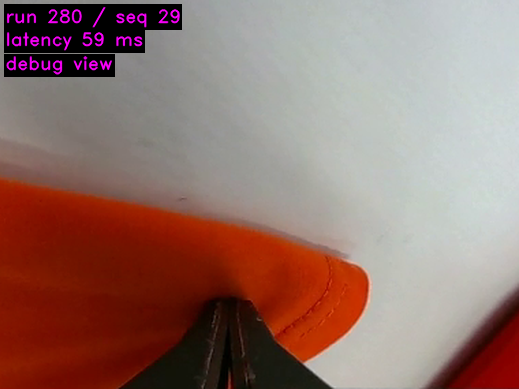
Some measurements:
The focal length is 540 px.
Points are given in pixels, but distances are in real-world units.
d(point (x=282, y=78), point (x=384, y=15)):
3 cm.
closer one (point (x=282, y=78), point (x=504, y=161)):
Point (x=282, y=78).
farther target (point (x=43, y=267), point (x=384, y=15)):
Point (x=384, y=15).
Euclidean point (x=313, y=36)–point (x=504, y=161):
11 cm.
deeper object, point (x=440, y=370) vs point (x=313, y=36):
Point (x=440, y=370).
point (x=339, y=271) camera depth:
17 cm.
